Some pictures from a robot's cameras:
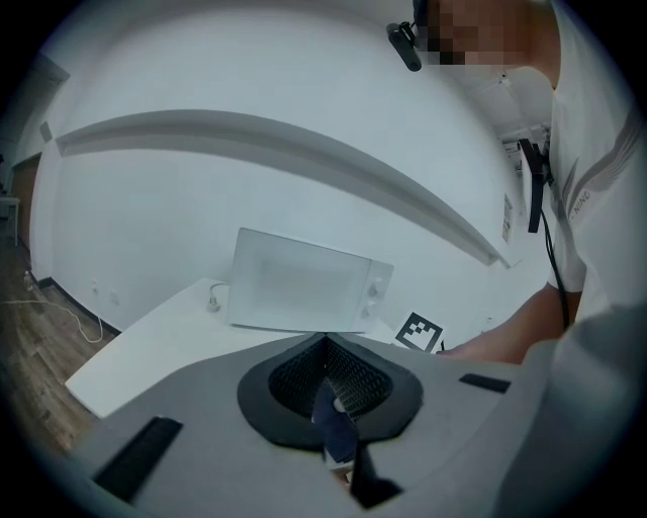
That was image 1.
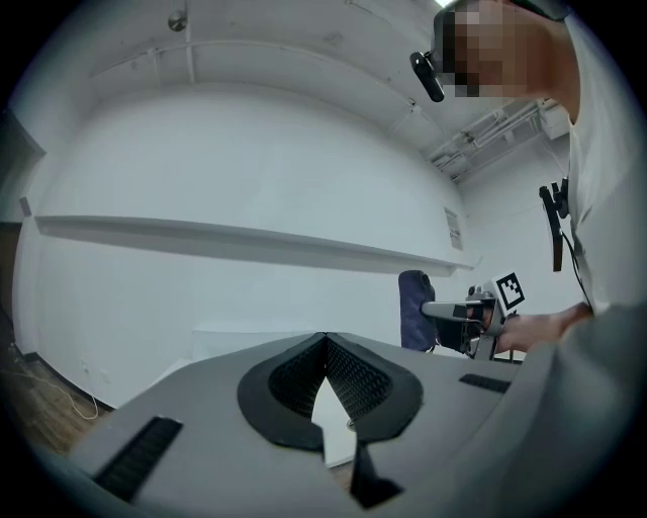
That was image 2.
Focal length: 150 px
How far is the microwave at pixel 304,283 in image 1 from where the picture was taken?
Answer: ~0.386 m
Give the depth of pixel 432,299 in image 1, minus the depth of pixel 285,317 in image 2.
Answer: 0.208 m
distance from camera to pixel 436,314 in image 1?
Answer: ~1.176 m
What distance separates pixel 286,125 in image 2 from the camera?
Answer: ~1.009 m
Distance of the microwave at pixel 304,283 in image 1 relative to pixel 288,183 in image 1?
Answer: ~0.575 m
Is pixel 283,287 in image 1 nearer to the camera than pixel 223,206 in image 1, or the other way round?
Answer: pixel 283,287 in image 1
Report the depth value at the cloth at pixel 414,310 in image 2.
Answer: ~0.234 m
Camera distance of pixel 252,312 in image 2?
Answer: ~0.849 m
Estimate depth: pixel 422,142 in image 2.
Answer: ~1.629 m
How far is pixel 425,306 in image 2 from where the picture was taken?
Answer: ~0.230 m
